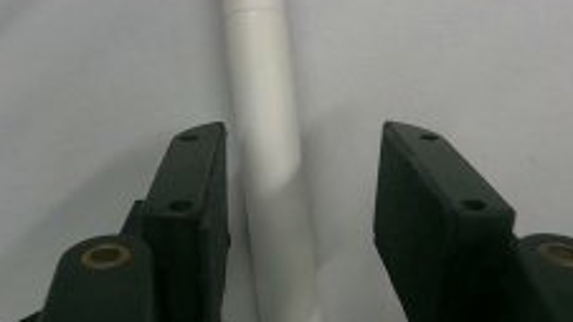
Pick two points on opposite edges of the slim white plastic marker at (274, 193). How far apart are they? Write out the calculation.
Physical size ≈ 1.3 cm
Endpoints: (243, 197), (306, 189)
Size in the image = √((306 - 243)² + (197 - 189)²) = 64 px
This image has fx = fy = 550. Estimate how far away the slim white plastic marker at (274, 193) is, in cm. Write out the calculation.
Distance = focal length · physical size / size in the image = 550 · 1.3 / 64 = 11.2 cm
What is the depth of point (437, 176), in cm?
8.4
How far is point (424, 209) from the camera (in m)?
0.08
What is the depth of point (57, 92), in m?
0.12
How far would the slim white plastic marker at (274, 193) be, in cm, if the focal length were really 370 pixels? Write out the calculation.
Distance = focal length · physical size / size in the image = 370 · 1.3 / 64 = 7.5 cm
